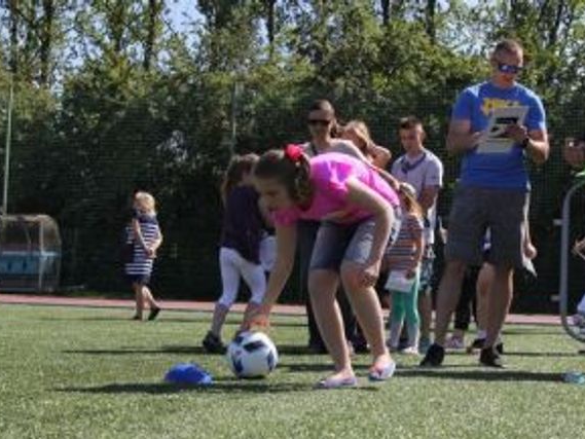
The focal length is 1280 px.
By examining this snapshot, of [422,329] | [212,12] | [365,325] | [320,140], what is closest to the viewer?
[365,325]

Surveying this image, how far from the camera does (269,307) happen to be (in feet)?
19.9

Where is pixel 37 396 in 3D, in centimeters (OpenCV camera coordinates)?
(-100, 69, 505)

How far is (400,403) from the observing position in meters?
4.94

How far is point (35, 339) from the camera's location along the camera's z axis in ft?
29.7

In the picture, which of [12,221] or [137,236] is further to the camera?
[12,221]

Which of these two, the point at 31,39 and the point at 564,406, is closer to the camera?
the point at 564,406

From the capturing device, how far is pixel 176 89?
25.5 m

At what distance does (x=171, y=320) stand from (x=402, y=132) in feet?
20.4

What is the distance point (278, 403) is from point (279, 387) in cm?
74

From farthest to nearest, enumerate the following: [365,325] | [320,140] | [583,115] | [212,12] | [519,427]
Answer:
[212,12] → [583,115] → [320,140] → [365,325] → [519,427]

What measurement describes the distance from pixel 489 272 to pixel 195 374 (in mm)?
2760

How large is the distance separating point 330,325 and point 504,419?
50.8 inches

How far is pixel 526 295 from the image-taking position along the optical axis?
70.5 ft

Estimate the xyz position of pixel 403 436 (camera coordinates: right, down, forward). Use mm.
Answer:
(353, 689, 4066)

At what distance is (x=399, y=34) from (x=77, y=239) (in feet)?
44.9

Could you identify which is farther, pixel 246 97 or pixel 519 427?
pixel 246 97

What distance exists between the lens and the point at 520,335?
39.3 feet

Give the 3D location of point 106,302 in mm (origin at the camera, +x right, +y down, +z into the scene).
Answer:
(-3048, 1365, 21127)

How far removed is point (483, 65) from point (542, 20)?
18.1ft

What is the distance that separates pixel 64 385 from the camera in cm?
556

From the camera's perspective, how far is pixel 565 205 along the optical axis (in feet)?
24.4

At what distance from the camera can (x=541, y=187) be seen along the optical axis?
22090 millimetres
